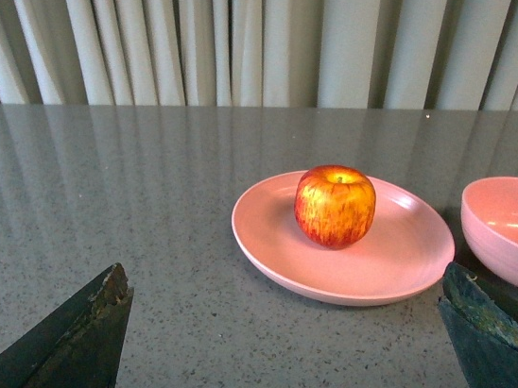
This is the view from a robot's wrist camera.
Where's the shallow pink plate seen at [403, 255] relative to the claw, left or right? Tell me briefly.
Right, that's it.
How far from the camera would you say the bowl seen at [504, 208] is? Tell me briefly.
About 36 cm from the camera.
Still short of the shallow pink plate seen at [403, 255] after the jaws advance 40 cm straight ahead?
no
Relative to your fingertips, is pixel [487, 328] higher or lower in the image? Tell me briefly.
In the image, pixel [487, 328] appears lower than the fingertips.
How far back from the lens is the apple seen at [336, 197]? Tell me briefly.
Approximately 31 cm.
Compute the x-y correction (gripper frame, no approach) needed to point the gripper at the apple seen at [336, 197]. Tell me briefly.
Move the gripper 7 cm right and 9 cm down.
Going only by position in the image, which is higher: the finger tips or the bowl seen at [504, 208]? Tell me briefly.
In the image, the bowl seen at [504, 208] appears higher than the finger tips.
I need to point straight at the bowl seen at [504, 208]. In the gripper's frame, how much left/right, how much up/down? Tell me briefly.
It's 24 cm right and 13 cm down.
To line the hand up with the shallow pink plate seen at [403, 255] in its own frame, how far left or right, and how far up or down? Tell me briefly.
It's 13 cm right and 15 cm down.
